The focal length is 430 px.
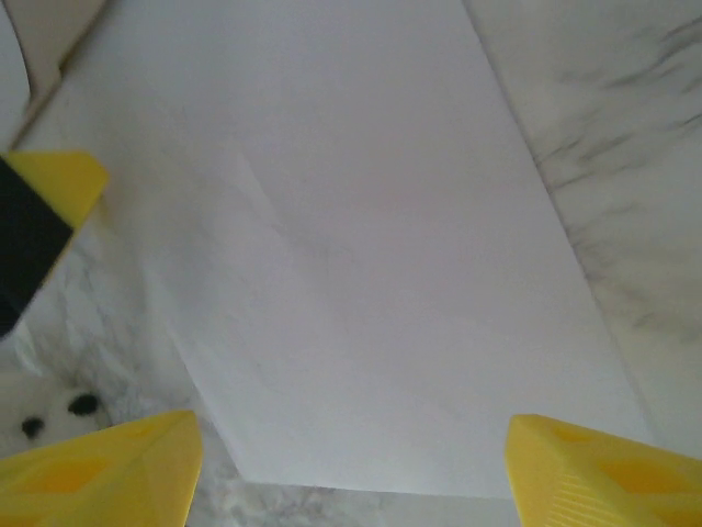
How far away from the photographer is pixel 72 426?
1.073 feet

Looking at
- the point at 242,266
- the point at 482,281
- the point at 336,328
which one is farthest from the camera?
the point at 242,266

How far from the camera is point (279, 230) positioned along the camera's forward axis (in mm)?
162

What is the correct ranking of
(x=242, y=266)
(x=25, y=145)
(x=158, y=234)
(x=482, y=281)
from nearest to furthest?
(x=482, y=281) → (x=242, y=266) → (x=158, y=234) → (x=25, y=145)

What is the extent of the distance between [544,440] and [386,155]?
8.3cm

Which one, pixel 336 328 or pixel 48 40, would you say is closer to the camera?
pixel 336 328

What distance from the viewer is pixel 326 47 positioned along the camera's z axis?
12.5 centimetres

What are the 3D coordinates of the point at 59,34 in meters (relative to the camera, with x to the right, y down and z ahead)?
(-0.140, -0.112, 0.206)

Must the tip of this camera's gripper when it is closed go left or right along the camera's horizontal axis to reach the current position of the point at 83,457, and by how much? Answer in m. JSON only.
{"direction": "left", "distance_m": 0.045}

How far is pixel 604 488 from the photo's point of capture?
61mm

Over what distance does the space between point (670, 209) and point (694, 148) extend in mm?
12

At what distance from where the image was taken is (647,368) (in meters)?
0.102

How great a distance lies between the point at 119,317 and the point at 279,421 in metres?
0.142

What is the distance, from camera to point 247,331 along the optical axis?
19.5 cm

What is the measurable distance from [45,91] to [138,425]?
0.760 ft

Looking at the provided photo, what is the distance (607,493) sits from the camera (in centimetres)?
6.0

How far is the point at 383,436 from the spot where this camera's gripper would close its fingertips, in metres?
0.078

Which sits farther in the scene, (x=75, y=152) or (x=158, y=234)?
(x=158, y=234)

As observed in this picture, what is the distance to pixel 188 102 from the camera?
6.64 inches

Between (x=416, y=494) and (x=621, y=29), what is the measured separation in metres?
0.158

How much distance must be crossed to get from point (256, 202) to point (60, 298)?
0.831 feet

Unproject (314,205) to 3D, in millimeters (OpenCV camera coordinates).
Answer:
(-12, -21, 148)

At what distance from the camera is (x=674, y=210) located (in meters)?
0.090

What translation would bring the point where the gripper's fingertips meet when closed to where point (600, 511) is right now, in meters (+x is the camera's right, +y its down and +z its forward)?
(0.035, -0.002, -0.033)

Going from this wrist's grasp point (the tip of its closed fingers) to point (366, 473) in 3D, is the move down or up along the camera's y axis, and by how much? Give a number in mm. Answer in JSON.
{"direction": "down", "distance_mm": 49}

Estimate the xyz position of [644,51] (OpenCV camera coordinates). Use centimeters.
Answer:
(5.8, -4.3, 8.4)

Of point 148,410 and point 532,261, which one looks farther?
point 148,410
